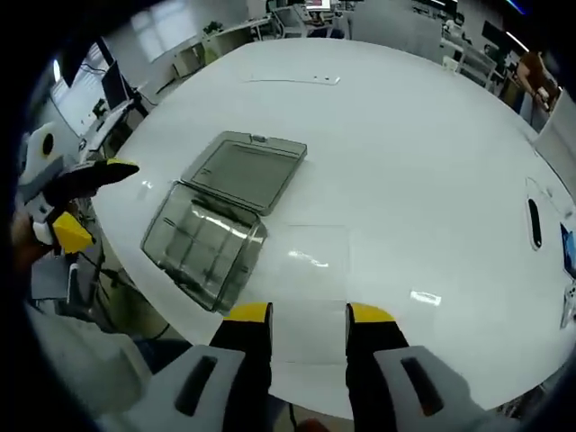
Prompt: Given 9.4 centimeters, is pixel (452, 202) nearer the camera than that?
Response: Nope

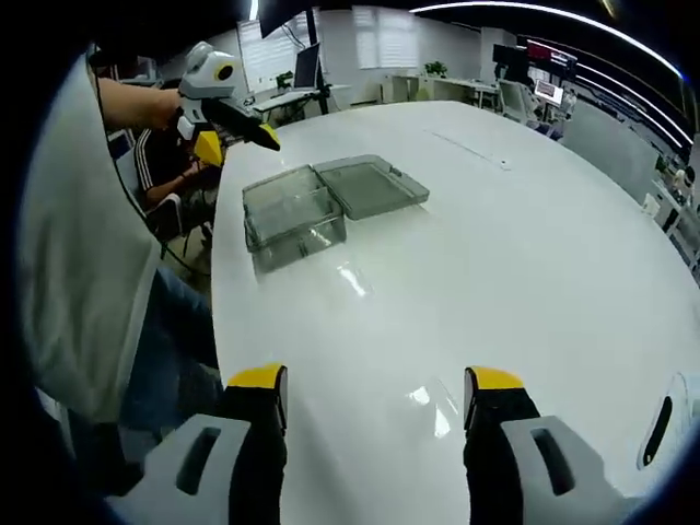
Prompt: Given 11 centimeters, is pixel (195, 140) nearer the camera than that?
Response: Nope

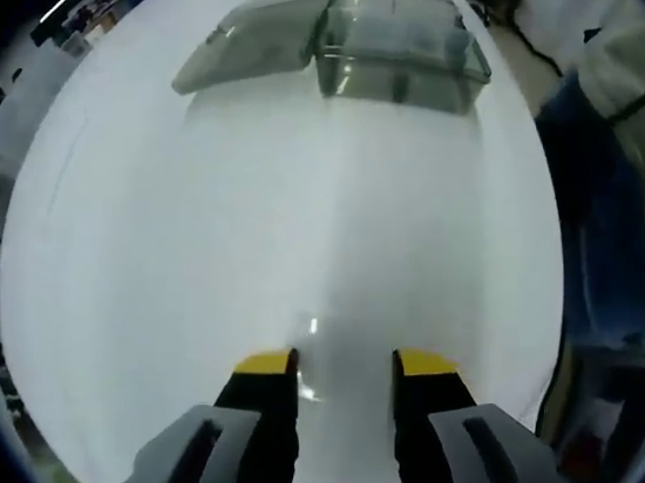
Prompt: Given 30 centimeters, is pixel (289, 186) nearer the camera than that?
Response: Yep

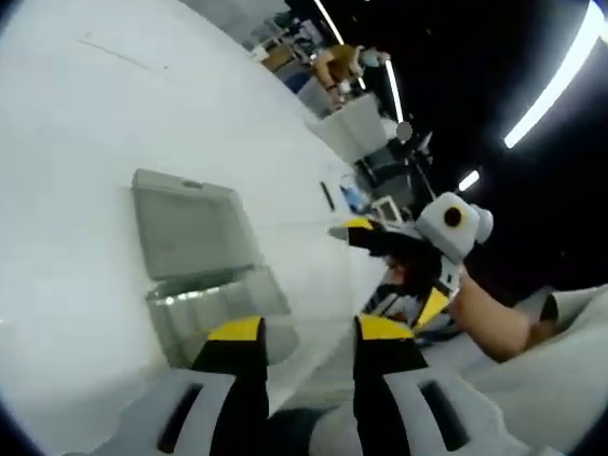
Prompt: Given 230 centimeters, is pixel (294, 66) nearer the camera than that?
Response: Nope

